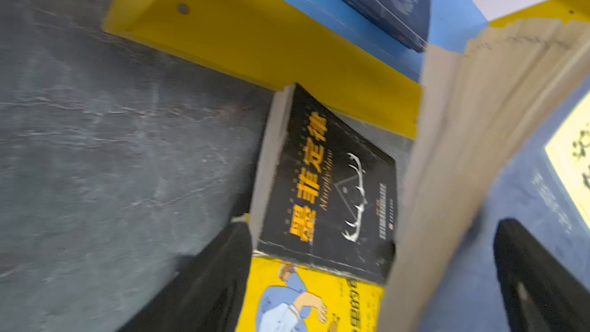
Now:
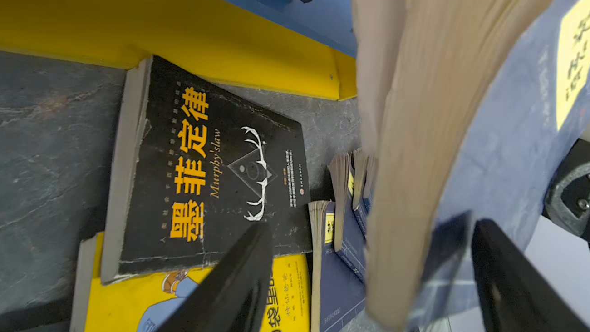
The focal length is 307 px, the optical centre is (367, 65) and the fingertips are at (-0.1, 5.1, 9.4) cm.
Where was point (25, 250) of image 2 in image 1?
[202, 213]
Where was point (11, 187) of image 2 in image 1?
[201, 165]
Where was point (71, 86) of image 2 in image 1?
[242, 98]
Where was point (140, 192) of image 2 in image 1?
[276, 189]
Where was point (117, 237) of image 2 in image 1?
[258, 220]
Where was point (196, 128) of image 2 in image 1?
[316, 147]
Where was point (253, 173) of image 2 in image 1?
[353, 196]
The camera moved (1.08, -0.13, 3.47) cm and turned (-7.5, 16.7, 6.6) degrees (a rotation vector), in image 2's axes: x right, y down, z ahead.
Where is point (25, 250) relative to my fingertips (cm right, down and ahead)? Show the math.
Match in image 1: (202, 213)
Lens distortion: small
With the camera's turn undone = (202, 213) rotated by (7.5, -16.7, -6.6) degrees = (99, 218)
Parallax in x = 99 − 25 = 74 px
Pixels from centre = 99 − 367 = -268 px
Depth = (focal length × move right − pixels from centre × move ahead) ÷ parallax = (307 × 1.08 − (-268) × 3.47) ÷ 74 = (331.56 − (-929.96)) ÷ 74 = 1261.52 ÷ 74 = 17.0 cm
Right of the camera ≈ -19.0 cm
Down from the camera ≈ 9.6 cm
Offset = (right, down, depth) − fingertips = (-19.0, 9.6, 17.0) − (-0.1, 5.1, 9.4) = (-18.9, 4.5, 7.6) cm
If I closed now, would that point be between the fingertips? no
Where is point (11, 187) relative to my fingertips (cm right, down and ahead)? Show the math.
Match in image 1: (201, 165)
Lens distortion: small
With the camera's turn undone = (201, 165) rotated by (7.5, -16.7, -6.6) degrees = (85, 167)
Parallax in x = 85 − 11 = 74 px
Pixels from centre = 85 − 367 = -282 px
Depth = (focal length × move right − pixels from centre × move ahead) ÷ parallax = (307 × 1.08 − (-282) × 3.47) ÷ 74 = (331.56 − (-978.54)) ÷ 74 = 1310.1 ÷ 74 = 17.7 cm
Right of the camera ≈ -20.6 cm
Down from the camera ≈ 6.6 cm
Offset = (right, down, depth) − fingertips = (-20.6, 6.6, 17.7) − (-0.1, 5.1, 9.4) = (-20.5, 1.5, 8.3) cm
If I closed now, would that point be between the fingertips? no
